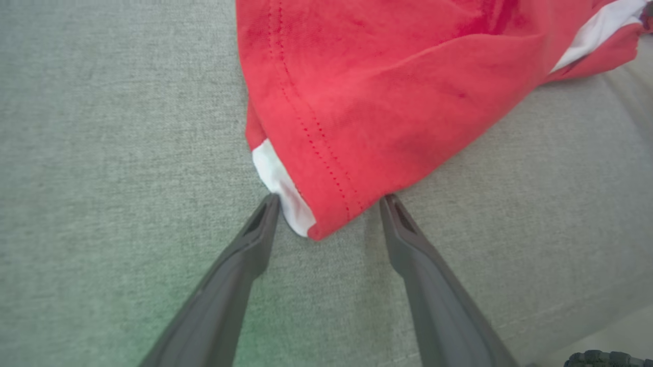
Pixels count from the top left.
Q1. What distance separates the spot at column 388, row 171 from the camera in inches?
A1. 4.2 inches

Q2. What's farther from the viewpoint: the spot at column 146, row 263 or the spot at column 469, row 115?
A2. the spot at column 469, row 115

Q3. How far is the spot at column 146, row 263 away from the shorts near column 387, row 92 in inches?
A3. 4.6 inches

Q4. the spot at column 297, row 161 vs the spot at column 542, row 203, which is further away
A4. the spot at column 542, row 203

